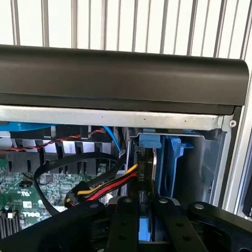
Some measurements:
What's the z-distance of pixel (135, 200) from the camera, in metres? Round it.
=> 0.10 m
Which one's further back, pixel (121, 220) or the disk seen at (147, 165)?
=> the disk seen at (147, 165)
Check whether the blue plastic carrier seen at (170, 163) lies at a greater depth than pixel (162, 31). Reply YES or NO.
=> NO
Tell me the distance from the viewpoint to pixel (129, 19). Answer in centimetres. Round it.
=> 29 cm
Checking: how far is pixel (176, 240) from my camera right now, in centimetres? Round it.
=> 7 cm
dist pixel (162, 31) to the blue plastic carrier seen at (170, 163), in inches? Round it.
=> 8 in
